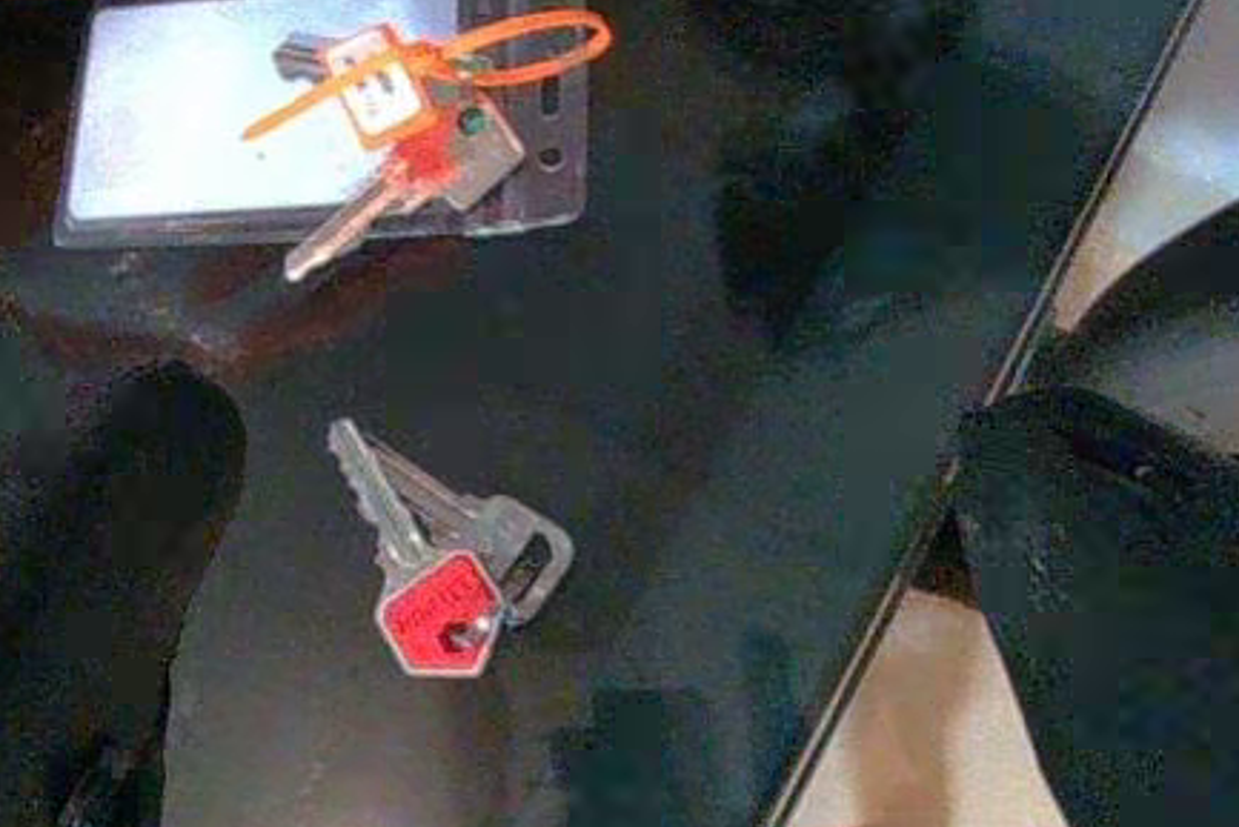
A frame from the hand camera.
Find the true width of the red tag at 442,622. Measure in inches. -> about 0.9 inches
